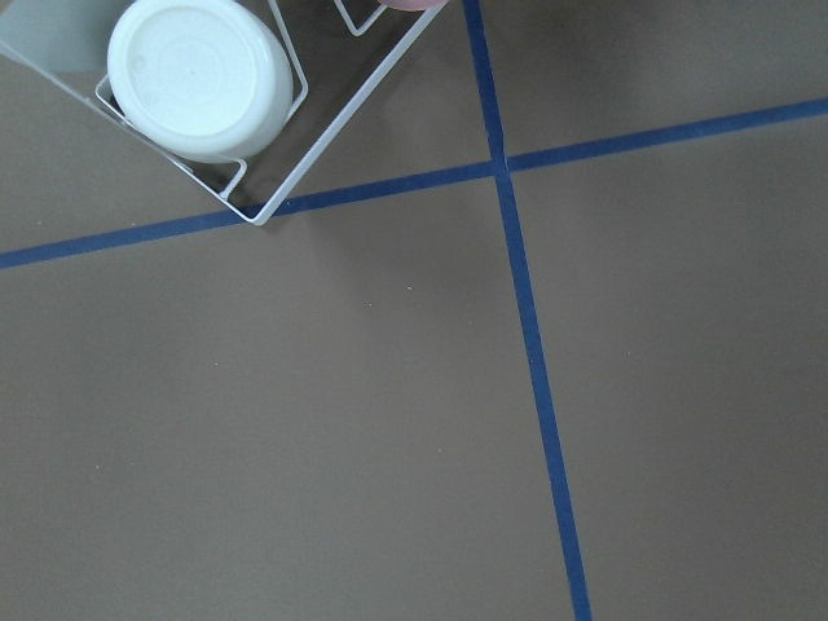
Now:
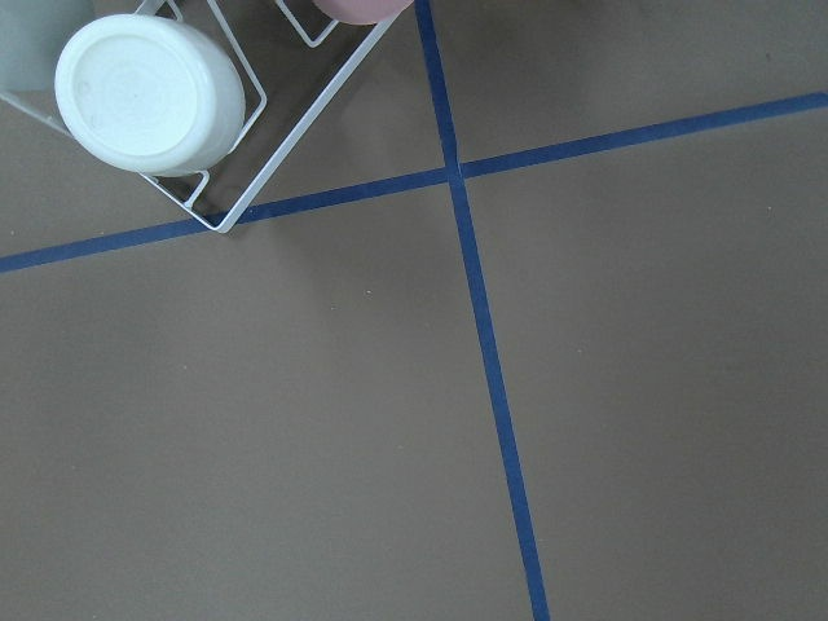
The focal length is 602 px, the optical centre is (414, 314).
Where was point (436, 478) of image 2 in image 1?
[477, 483]
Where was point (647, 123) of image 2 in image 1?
[702, 118]
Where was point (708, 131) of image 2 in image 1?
[765, 127]
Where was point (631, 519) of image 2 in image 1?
[681, 529]
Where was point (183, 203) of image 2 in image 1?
[218, 194]
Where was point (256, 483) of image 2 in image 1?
[290, 485]
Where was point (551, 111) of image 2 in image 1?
[602, 104]
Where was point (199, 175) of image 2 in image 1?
[236, 165]
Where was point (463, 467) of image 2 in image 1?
[506, 472]
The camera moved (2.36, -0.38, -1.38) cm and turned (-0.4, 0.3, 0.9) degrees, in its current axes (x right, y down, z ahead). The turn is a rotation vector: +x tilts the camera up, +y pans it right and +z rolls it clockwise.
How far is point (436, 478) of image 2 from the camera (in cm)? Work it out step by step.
In image 1: (477, 483)
Lens distortion: small
With the camera's turn undone = (477, 483) rotated by (0.4, -0.3, -0.9) degrees = (476, 477)
Disparity in x = 476 − 436 = 40 px
Pixels from centre = 476 − 414 = 62 px
Depth = (focal length × move right − pixels from centre × move ahead) ÷ disparity = (602 × 2.36 − 62 × (-1.38)) ÷ 40 = (1420.72 − (-85.56)) ÷ 40 = 1506.28 ÷ 40 = 37.7 cm
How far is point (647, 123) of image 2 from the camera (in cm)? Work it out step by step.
In image 1: (702, 118)
Lens distortion: small
With the camera's turn undone = (702, 118) rotated by (0.4, -0.3, -0.9) degrees = (696, 109)
Disparity in x = 696 − 647 = 49 px
Pixels from centre = 696 − 414 = 282 px
Depth = (focal length × move right − pixels from centre × move ahead) ÷ disparity = (602 × 2.36 − 282 × (-1.38)) ÷ 49 = (1420.72 − (-389.16)) ÷ 49 = 1809.88 ÷ 49 = 36.9 cm
